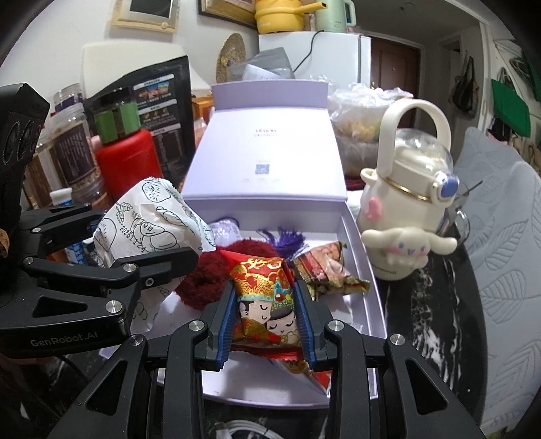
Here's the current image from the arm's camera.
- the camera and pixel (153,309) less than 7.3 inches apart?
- Yes.
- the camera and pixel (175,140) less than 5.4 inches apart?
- No.
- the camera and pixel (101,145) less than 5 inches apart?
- No.
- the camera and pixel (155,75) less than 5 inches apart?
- No.
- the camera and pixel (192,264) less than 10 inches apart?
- Yes.
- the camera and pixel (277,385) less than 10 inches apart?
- Yes.
